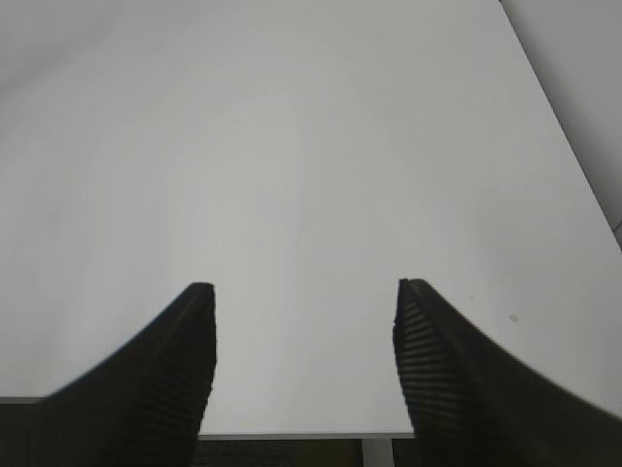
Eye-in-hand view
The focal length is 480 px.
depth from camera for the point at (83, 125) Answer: 42.8 cm
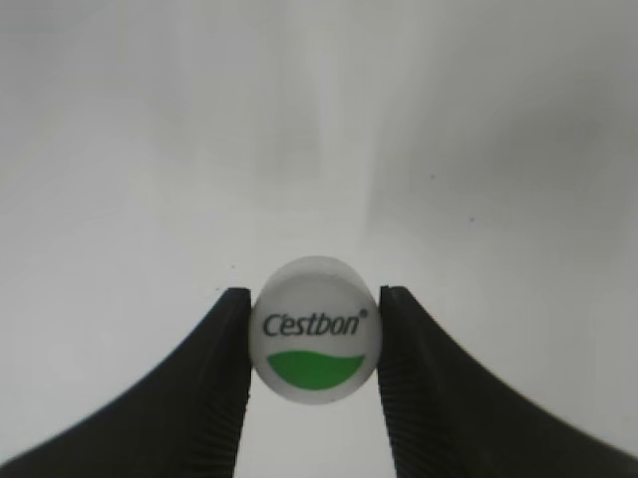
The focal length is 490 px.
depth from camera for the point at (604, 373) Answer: 17.9 cm
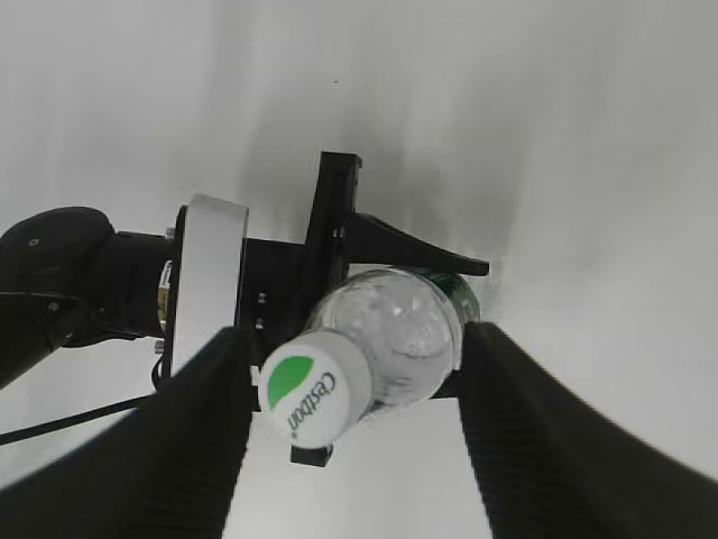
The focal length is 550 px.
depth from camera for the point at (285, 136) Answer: 38.7 cm
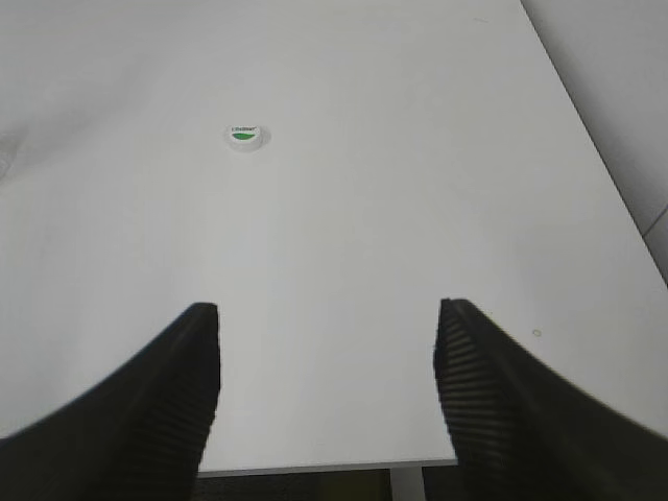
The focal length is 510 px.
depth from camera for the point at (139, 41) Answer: 55.8 cm
